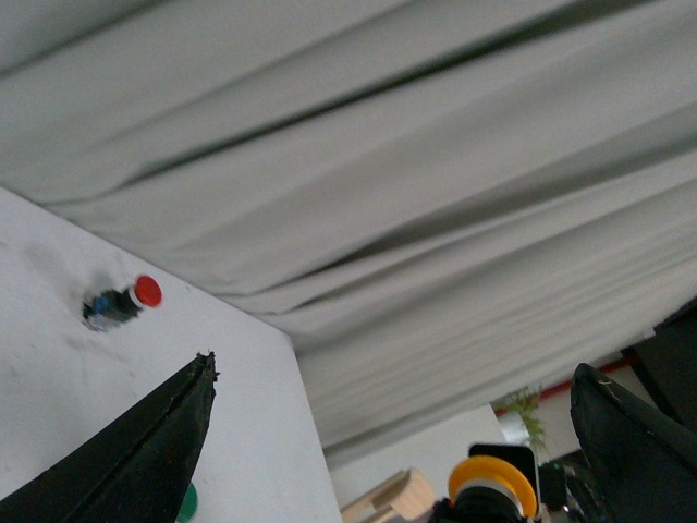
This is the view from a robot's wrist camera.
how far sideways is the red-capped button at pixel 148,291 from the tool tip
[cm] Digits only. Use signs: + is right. -22.5
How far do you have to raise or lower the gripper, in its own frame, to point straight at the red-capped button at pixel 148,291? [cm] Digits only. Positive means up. -18.7
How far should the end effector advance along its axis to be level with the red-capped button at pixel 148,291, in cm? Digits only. 31.6
